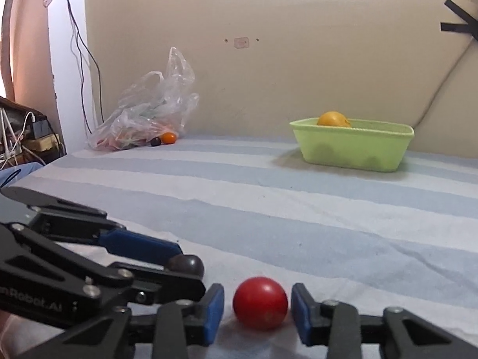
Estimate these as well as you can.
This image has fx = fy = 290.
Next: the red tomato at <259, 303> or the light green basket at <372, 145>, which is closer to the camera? the red tomato
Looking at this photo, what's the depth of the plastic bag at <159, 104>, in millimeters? 620 millimeters
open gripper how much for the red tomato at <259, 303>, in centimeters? 2.7 centimeters
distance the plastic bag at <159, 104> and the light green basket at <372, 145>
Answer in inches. 19.8 inches
